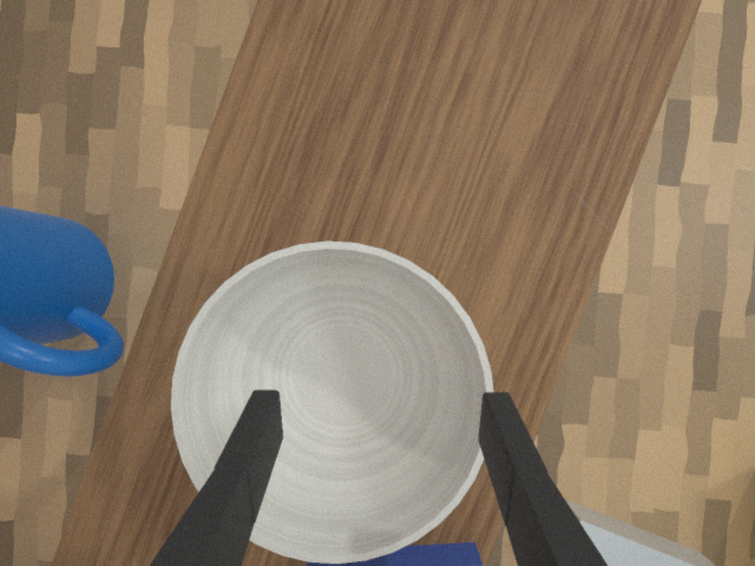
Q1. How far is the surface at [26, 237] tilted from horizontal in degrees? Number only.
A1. 90

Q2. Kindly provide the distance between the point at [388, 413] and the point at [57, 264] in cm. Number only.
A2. 16.7

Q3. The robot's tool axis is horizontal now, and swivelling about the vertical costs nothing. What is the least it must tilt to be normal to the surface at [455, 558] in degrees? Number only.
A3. 0

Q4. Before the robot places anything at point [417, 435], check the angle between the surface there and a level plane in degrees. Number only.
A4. 48

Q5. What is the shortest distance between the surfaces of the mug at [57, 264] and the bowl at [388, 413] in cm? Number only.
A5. 2.9

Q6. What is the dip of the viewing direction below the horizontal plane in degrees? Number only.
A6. 89

